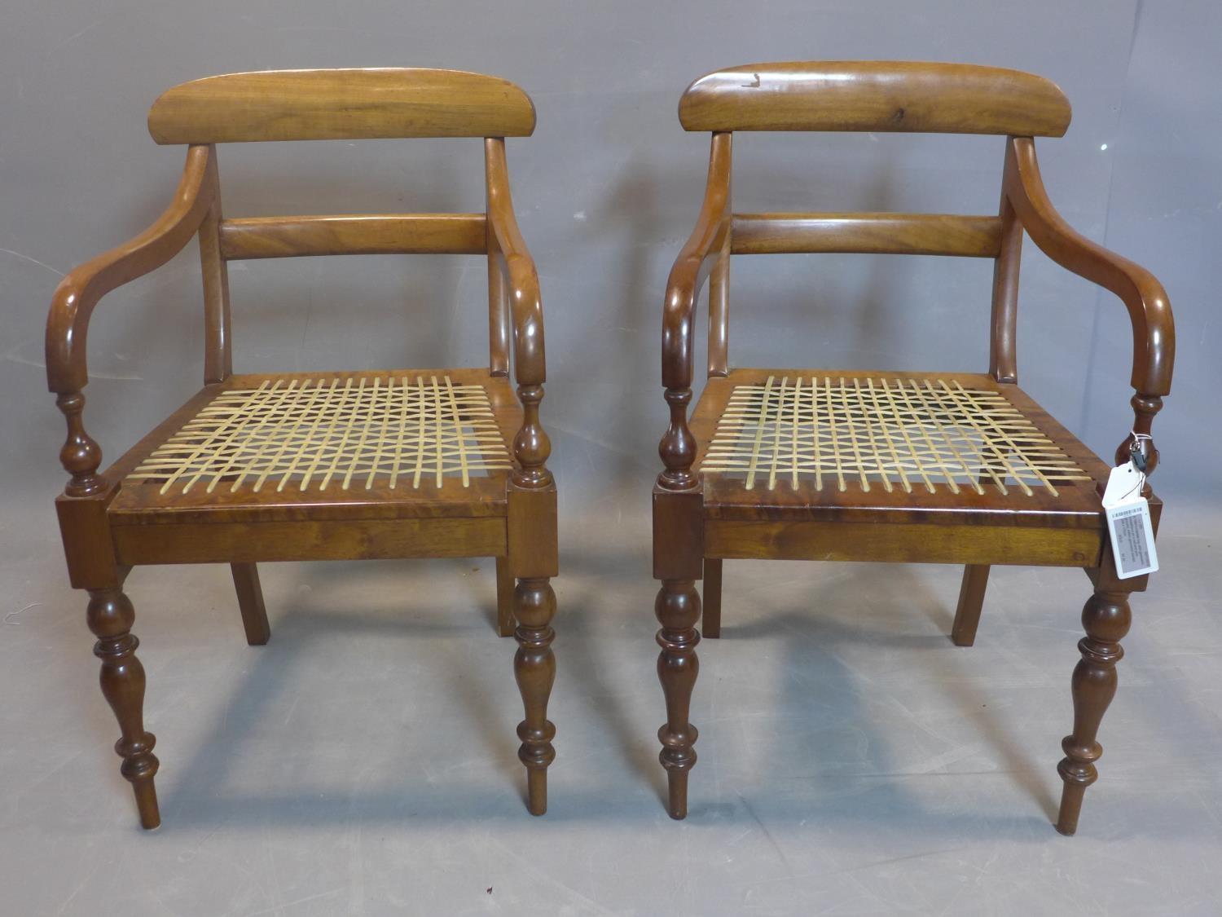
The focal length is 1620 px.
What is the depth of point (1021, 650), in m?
2.104
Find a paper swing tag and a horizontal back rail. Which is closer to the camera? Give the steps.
Paper swing tag: pixel (1129, 522), depth: about 159.4 cm
Horizontal back rail: pixel (877, 98), depth: about 191.3 cm
Comparison: 159.4 < 191.3
Closer to the camera: paper swing tag
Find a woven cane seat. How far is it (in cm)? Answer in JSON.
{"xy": [886, 443], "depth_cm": 176.8}
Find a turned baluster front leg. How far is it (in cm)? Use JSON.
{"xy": [532, 593], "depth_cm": 167.3}
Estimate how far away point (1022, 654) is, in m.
2.092
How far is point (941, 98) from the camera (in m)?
1.910
